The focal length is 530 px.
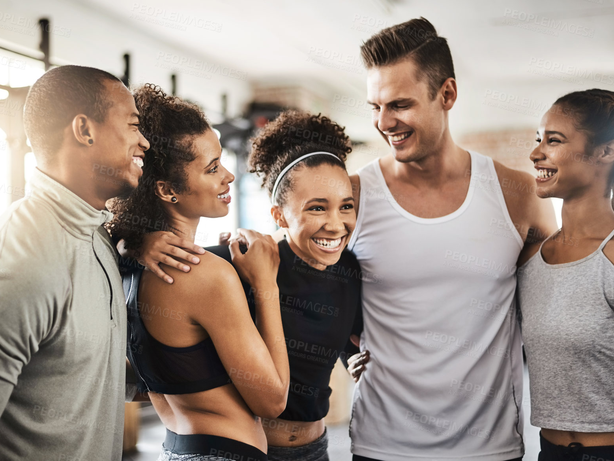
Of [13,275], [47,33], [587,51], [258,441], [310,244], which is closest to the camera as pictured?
[13,275]

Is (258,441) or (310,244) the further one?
(310,244)

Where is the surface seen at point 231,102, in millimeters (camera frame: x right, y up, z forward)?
(-939, 1587, 6620)

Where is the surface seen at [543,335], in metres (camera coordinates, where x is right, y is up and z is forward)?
(0.66, -0.29, 1.50)

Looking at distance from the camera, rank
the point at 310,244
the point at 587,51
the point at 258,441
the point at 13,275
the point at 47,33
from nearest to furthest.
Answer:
1. the point at 13,275
2. the point at 258,441
3. the point at 310,244
4. the point at 47,33
5. the point at 587,51

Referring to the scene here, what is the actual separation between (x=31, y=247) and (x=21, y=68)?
3.30 meters

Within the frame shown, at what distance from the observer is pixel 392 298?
1.73m

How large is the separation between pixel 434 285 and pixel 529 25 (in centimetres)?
424

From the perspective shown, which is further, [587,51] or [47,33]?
[587,51]

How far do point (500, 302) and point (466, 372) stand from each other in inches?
9.8

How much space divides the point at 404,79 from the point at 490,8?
3439 millimetres

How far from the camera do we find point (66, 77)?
3.79 feet

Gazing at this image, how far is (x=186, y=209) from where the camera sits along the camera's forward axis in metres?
1.45

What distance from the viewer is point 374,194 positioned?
181 cm

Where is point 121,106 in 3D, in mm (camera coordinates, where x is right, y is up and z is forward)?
(-419, 280, 1213)

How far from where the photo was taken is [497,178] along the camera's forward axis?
5.82ft

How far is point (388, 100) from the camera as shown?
1751 millimetres

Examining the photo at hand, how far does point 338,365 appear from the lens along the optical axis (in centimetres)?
441

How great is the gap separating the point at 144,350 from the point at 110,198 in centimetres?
39

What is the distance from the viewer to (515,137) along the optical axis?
7742 mm

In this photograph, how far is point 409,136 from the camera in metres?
1.75

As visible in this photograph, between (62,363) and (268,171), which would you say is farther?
(268,171)

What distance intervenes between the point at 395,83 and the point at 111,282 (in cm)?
108
